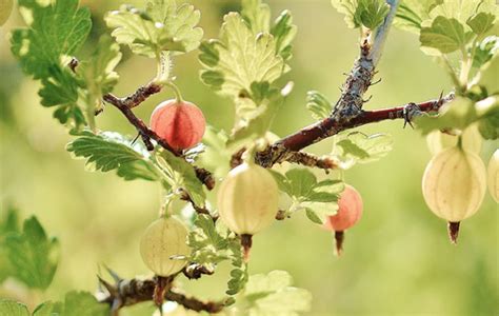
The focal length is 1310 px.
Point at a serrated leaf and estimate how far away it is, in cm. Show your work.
Pixel: (114, 156)
Edges: (72, 141), (159, 175)
Size in pixels = √((159 - 72)² + (175 - 141)²) = 93 px
Real size ≈ 2.8 cm
Depth = focal length · real size / size in pixels = 1310 · 2.8 / 93 = 39.4 cm
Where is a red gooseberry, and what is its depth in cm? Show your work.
Pixel: (345, 215)
Edges: (337, 253), (354, 189)
Size in pixels = √((354 - 337)² + (253 - 189)²) = 66 px
Real size ≈ 2.1 cm
Depth = focal length · real size / size in pixels = 1310 · 2.1 / 66 = 41.7 cm
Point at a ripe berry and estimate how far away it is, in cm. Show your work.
Pixel: (247, 201)
Edges: (246, 258), (251, 163)
Size in pixels = √((251 - 246)² + (258 - 163)²) = 95 px
Real size ≈ 2.6 cm
Depth = focal length · real size / size in pixels = 1310 · 2.6 / 95 = 35.9 cm
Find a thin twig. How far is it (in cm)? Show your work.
Pixel: (336, 127)
Edges: (256, 157), (452, 94)
Size in pixels = √((452 - 256)² + (157 - 94)²) = 206 px
Real size ≈ 6.0 cm
Depth = focal length · real size / size in pixels = 1310 · 6.0 / 206 = 38.2 cm
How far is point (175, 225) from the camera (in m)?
0.40
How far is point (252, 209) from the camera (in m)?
0.35
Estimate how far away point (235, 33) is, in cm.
36.5
